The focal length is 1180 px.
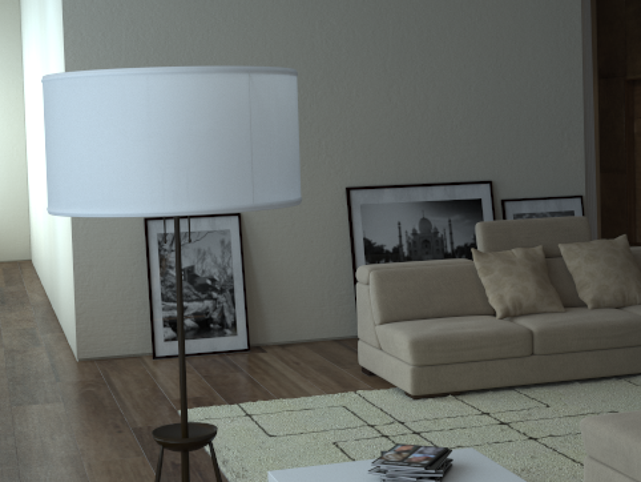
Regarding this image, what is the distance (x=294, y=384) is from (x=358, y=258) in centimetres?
166

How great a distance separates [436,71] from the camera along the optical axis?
29.4 feet

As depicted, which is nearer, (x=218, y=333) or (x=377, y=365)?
(x=377, y=365)

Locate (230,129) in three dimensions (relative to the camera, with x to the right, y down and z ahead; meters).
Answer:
(-0.23, -0.28, 2.96)

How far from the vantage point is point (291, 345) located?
8.71 meters

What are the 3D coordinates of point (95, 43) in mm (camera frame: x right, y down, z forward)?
(-1580, -1385, 8220)

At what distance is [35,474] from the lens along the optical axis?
558cm

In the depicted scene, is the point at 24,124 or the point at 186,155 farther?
the point at 24,124

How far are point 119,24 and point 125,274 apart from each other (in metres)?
1.77

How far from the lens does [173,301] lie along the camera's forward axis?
27.6 ft

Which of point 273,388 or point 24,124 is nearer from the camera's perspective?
point 273,388

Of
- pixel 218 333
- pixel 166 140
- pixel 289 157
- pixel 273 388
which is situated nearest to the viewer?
pixel 166 140

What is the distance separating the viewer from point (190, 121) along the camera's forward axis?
9.57 feet

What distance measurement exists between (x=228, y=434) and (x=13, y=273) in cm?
856

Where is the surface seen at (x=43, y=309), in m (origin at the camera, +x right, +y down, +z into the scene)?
(-2.57, 0.63, 10.98)

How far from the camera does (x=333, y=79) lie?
343 inches

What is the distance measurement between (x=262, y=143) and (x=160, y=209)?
0.32 m

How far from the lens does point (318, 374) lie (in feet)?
25.0

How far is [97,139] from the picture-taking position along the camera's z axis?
2.95 meters

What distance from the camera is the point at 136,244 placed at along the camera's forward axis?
8421 mm

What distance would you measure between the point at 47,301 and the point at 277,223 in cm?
373

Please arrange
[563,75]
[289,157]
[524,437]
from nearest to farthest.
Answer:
[289,157], [524,437], [563,75]

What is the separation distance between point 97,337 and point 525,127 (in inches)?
143
